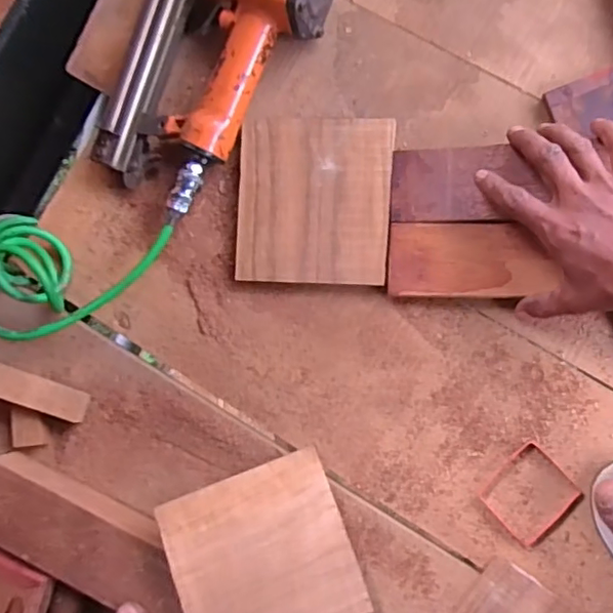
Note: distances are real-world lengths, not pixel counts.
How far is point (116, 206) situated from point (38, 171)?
28.1cm

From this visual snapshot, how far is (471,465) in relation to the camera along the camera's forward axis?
0.489 m

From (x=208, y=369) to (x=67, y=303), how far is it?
146mm

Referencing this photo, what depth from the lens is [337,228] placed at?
20.66 inches

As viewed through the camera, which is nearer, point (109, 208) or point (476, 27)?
point (476, 27)

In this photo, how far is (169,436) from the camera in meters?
0.572

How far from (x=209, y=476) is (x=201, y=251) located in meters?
0.211

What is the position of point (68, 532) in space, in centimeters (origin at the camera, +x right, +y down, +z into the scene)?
(-20.4, 20.2, 55.1)

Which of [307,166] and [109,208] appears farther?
[109,208]

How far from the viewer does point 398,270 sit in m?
0.505

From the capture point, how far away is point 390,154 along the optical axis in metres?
0.513

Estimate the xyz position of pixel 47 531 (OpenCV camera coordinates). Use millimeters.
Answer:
(-224, 202, 557)

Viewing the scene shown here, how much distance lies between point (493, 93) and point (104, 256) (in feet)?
1.307

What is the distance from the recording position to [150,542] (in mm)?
526

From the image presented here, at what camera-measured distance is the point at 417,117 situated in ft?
1.706

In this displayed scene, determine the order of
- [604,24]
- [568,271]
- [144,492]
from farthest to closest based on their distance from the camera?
[144,492]
[604,24]
[568,271]

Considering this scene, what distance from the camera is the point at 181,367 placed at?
574 millimetres

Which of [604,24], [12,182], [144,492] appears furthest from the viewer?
[12,182]

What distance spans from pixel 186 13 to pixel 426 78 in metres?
0.231

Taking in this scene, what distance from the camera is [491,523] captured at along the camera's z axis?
1.573 feet

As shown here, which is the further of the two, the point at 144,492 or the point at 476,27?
the point at 144,492

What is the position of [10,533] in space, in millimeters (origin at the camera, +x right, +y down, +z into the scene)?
(-256, 204, 563)

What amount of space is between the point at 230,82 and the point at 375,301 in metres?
0.231
